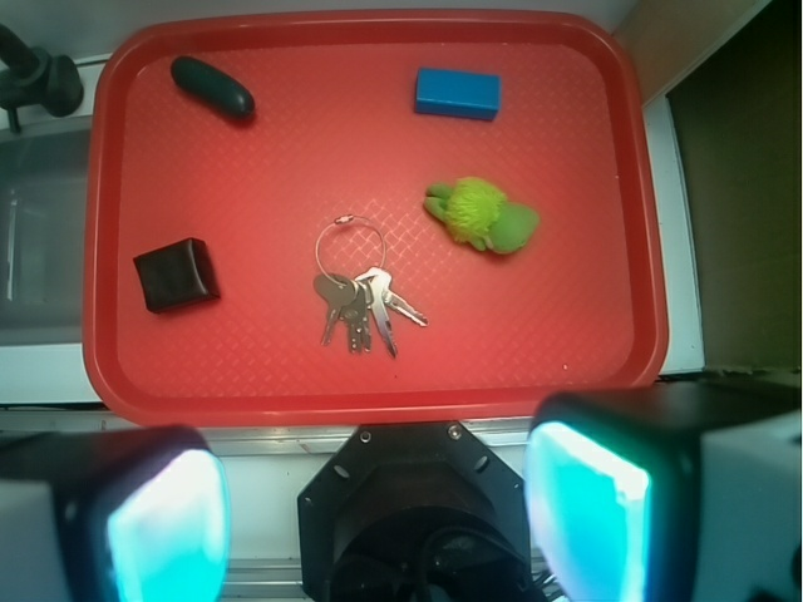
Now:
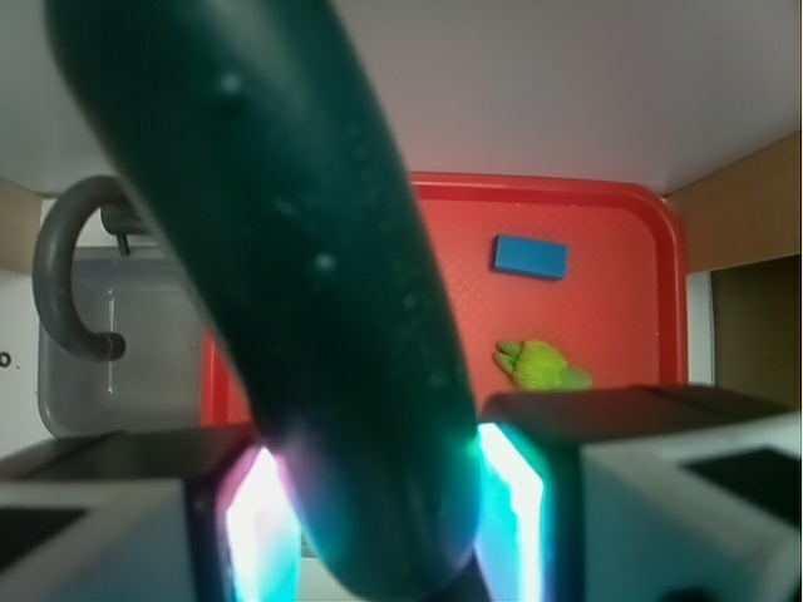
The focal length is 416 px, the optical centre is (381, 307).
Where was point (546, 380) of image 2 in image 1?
[482, 214]
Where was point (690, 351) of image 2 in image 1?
[658, 199]
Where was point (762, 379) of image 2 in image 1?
[744, 206]
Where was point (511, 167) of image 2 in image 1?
out of view
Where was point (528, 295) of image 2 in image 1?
[461, 137]
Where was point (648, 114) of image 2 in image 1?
out of view
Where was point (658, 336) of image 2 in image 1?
[617, 180]
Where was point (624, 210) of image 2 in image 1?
[564, 46]
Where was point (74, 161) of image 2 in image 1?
out of view
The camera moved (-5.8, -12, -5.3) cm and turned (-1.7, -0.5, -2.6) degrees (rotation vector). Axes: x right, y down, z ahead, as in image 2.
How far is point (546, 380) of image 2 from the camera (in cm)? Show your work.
Match in image 1: (482, 214)
Lens distortion: small
With the camera's turn undone = (482, 214) rotated by (1.7, 0.5, 2.6) degrees = (491, 206)
Parallax in y = 206 - 380 = -174 px
Pixels from centre = 206 - 307 = -101 px
Depth = (focal length × move down - pixels from centre × move ahead) / parallax = (416 × (-12) - (-101) × (-5.3)) / (-174) = (-4992 - 535.3) / (-174) = -5527.3 / (-174) = 31.8 cm
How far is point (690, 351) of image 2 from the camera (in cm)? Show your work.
Match in image 1: (658, 199)
Lens distortion: too large to triangulate
Depth by eye ≈ 35.0 cm
